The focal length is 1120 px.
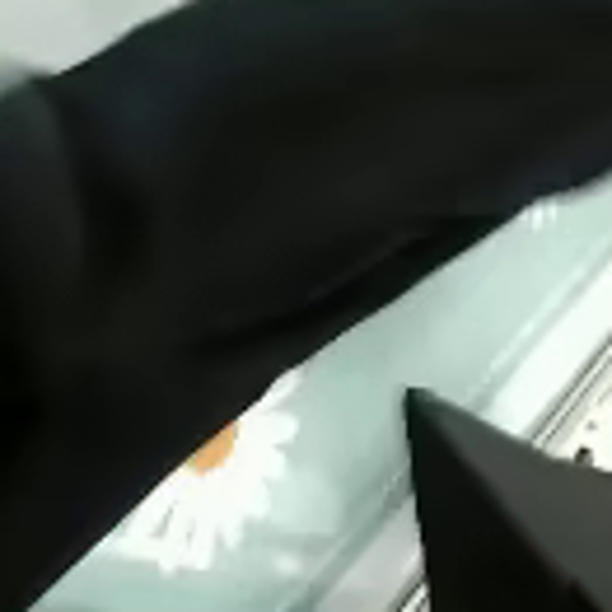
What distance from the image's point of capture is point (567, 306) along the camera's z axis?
2.297 feet

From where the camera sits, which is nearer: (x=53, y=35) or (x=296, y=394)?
(x=53, y=35)

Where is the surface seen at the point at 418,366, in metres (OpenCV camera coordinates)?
(0.056, 0.030, 0.573)

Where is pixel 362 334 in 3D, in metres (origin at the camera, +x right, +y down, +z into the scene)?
(0.026, 0.013, 0.528)

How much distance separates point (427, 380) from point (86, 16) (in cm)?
29.1

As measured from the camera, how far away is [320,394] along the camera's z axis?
0.509 m

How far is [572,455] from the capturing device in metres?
0.740

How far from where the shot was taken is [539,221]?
0.653 metres

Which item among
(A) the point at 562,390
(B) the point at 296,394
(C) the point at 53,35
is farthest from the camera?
(A) the point at 562,390

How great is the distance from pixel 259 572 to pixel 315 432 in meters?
0.066

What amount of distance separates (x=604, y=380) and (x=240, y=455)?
0.368m

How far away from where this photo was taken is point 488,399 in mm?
637

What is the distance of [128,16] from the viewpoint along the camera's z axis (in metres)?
0.374

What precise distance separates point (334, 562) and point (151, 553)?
130 millimetres

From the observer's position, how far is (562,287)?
2.268 ft

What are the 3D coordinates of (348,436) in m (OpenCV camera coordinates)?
(0.019, 0.061, 0.533)

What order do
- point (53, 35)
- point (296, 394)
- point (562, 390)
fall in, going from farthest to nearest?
point (562, 390)
point (296, 394)
point (53, 35)

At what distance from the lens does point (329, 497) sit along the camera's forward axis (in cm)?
52.7

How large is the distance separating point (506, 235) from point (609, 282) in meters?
0.151

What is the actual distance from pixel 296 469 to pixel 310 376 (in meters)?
0.042

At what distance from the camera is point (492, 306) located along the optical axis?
62.6 centimetres
